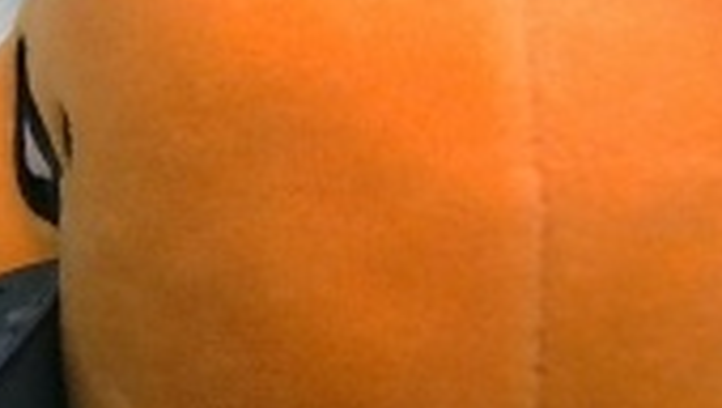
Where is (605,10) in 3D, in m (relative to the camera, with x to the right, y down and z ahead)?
(0.017, -0.013, 0.066)

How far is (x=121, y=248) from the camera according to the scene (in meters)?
0.068

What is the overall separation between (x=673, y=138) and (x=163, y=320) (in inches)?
1.50

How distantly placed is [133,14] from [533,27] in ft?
0.093

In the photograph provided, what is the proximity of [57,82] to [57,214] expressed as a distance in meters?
0.016

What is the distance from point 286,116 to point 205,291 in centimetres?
1.3

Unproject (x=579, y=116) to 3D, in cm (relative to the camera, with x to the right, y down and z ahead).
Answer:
(1.5, -0.6, 6.3)

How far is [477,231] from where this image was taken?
61 millimetres

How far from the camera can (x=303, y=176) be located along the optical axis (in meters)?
0.062

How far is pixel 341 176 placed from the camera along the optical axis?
61 millimetres

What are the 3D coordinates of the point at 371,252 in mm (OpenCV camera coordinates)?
(1, 3, 61)

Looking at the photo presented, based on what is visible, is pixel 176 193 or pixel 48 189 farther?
pixel 48 189

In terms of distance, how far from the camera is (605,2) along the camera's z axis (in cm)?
6.6

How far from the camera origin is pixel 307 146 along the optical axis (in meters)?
0.061

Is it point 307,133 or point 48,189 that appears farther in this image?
point 48,189

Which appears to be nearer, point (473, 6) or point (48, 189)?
point (473, 6)

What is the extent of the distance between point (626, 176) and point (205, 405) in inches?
1.31

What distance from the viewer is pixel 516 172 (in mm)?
61

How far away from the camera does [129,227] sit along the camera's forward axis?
67 millimetres

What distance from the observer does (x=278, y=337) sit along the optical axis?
0.205 feet
